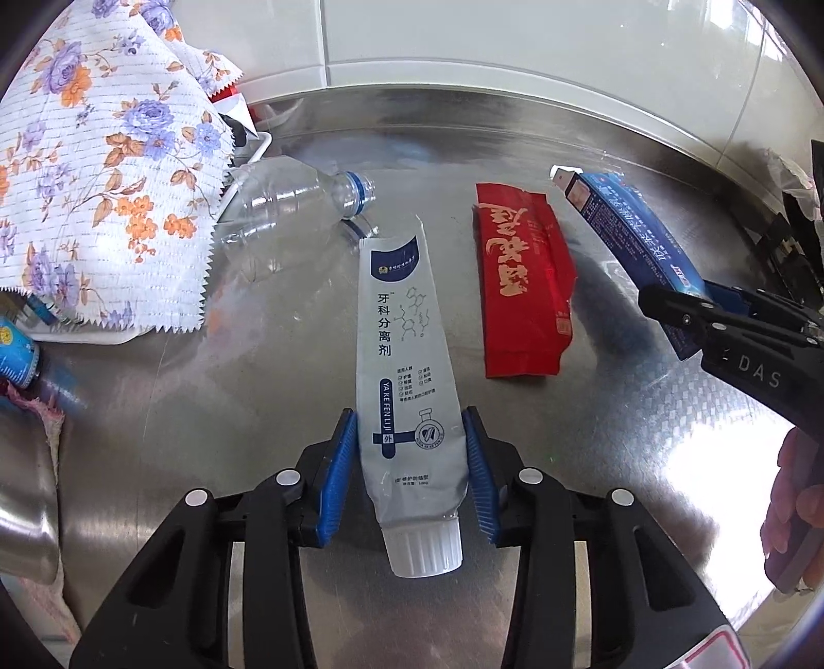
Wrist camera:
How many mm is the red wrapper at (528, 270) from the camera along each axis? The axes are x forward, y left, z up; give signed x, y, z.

(159, -63, 36)

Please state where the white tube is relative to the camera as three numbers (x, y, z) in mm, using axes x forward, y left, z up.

(113, 0, -33)

